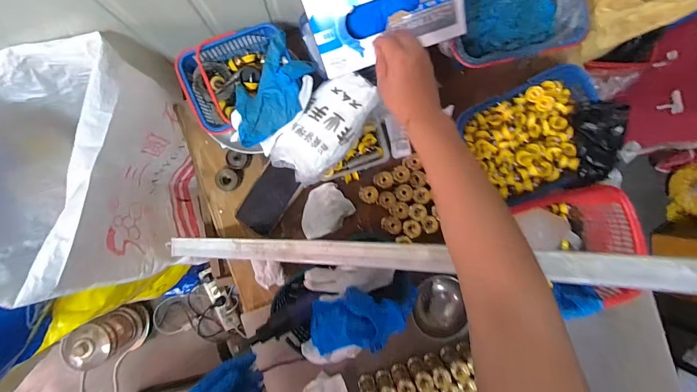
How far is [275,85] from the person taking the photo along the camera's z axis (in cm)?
49.2

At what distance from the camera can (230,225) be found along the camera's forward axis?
60.6 centimetres

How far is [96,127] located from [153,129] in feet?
0.463

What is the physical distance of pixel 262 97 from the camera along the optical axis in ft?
1.600

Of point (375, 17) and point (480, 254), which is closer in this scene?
point (480, 254)

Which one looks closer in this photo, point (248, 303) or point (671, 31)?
point (248, 303)

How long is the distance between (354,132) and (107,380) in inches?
49.36

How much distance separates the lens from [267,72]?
1.643 feet

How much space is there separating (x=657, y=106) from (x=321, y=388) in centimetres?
132.6

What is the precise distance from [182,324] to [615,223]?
4.072ft

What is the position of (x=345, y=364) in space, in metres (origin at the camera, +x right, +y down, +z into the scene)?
(-0.006, 0.314, 0.596)

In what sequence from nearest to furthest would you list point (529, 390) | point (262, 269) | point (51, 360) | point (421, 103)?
point (529, 390) → point (421, 103) → point (262, 269) → point (51, 360)

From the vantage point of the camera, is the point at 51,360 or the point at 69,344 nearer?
the point at 69,344

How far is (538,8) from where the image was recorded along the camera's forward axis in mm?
575

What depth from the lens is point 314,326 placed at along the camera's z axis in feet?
1.623

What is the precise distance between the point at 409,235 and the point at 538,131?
0.285 metres

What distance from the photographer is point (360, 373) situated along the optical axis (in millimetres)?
627

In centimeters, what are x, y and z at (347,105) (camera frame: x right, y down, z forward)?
(-0.1, -14.3, 50.3)

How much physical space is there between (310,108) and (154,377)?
123.7cm

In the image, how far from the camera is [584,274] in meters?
0.365

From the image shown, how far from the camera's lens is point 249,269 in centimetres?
60.4

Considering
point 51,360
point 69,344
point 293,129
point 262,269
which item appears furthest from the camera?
point 51,360

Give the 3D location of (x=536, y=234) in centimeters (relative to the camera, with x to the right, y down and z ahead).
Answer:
(29.8, 6.1, 50.7)
